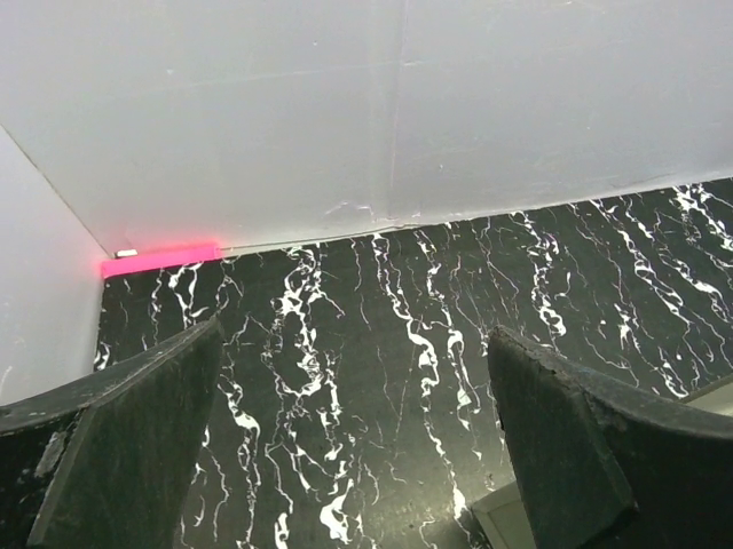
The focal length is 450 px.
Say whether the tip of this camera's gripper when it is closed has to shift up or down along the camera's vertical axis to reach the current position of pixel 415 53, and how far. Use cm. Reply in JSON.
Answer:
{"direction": "up", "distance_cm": 25.1}

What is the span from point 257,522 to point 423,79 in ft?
1.61

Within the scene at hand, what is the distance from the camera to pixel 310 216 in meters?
0.62

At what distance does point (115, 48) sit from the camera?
0.41 meters

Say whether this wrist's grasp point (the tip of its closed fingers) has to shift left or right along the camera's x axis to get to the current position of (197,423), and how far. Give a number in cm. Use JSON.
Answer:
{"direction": "left", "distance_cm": 4.4}

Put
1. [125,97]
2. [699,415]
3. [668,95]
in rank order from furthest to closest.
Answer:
[668,95] → [125,97] → [699,415]

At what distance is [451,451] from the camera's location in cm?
47.8

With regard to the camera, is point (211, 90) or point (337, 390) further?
point (337, 390)

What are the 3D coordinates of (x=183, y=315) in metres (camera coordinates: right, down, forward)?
(-0.222, 0.048, 0.572)

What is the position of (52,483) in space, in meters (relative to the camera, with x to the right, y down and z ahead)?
(-0.047, 0.031, 0.068)

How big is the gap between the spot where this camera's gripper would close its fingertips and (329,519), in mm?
369

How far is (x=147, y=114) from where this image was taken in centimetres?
46.7

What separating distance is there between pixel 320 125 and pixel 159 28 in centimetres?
18.3

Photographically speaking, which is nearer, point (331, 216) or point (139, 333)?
point (139, 333)

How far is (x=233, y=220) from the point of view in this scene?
23.85 inches

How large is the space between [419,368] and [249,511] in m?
0.24

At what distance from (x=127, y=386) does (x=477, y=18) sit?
0.48m

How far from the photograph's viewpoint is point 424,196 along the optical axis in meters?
0.62

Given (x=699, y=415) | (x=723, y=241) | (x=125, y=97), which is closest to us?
(x=699, y=415)

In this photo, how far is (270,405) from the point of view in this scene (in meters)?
0.51

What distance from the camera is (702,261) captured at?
609 millimetres

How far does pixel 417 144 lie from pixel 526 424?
0.48 metres

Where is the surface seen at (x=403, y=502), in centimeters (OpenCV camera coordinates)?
(4.6, 22.7, 45.1)

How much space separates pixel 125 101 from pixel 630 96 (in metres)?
0.58

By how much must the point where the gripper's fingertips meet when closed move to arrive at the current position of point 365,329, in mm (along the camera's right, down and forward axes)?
(12, 46, 409)

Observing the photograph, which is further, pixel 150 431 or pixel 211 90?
pixel 211 90

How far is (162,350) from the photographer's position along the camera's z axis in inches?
4.47
